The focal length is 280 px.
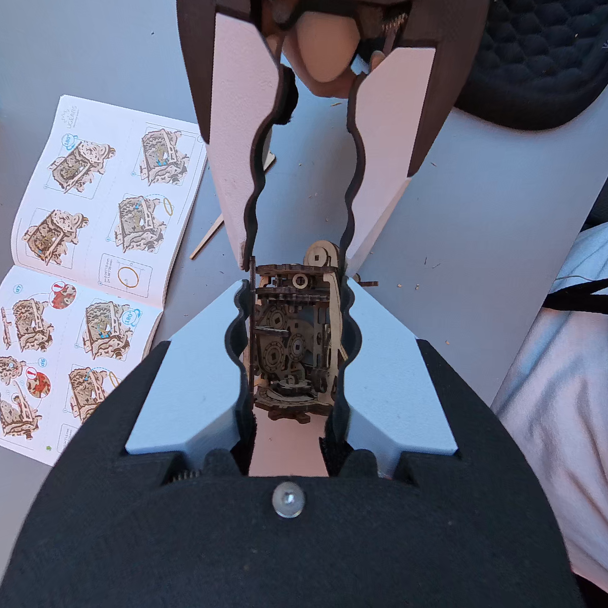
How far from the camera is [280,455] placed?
21.3cm

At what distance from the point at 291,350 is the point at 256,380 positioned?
0.088 feet

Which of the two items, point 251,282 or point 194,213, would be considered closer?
point 251,282

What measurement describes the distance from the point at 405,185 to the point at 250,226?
0.073 metres

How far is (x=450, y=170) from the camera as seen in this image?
0.681 feet

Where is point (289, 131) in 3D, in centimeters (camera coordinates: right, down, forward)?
(-1.2, -13.6, 21.8)

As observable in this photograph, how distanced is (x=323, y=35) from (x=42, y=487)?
16.4 cm

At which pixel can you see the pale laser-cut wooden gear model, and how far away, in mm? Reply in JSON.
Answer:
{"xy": [294, 344], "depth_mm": 162}

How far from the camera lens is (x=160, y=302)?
22.0 centimetres

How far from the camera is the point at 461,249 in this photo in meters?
0.206

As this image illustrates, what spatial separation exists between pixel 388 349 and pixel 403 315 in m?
0.128

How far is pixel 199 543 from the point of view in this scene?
0.145 ft

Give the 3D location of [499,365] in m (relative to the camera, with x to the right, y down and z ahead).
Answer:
(0.139, 0.044, 0.201)

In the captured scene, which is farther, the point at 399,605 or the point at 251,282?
the point at 251,282

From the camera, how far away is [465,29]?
0.092m

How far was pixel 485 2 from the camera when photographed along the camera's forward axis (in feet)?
0.291

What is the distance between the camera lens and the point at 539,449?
0.226m

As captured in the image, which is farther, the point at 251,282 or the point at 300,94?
the point at 300,94
